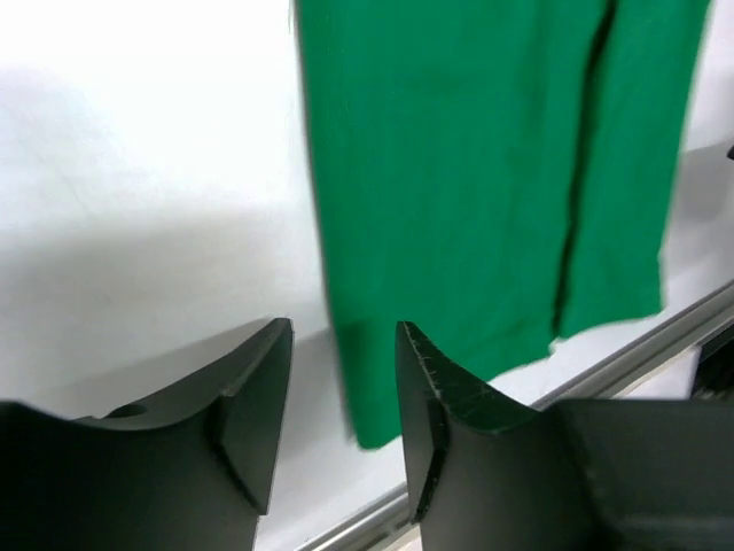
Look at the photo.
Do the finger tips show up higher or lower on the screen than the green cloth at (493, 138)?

The finger tips are lower in the picture.

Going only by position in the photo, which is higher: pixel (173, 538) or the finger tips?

The finger tips are higher in the photo.

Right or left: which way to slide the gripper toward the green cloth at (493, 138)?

The green cloth? right.

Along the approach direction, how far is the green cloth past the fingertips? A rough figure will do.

8 centimetres ahead.

